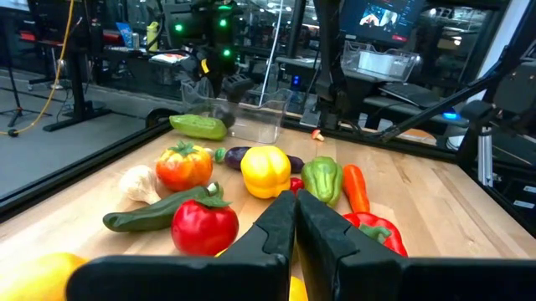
1. Is it the yellow pepper at (265, 164) or the red pepper at (377, 227) that's closer to the gripper fingers?
the red pepper
2. Left or right of the gripper: the tomato at (185, 161)?
left
3. Which way to the dark eggplant at (235, 154) from the tool tip, left or right?
left
4. How far is the tomato at (185, 161) in front of your fingers, counting only the direction they point in m?
approx. 0.26 m
5. How far does the TCP still need to travel forward to reach the level of the dark eggplant at (235, 154) in m?
approx. 0.36 m
